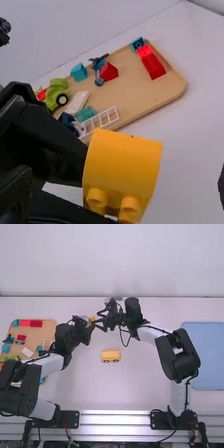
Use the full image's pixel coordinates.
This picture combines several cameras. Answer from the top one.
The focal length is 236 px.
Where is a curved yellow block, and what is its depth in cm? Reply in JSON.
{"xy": [123, 163], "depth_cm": 10.0}
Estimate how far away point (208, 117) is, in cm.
34.7
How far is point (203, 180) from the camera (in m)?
0.278
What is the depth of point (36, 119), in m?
0.140
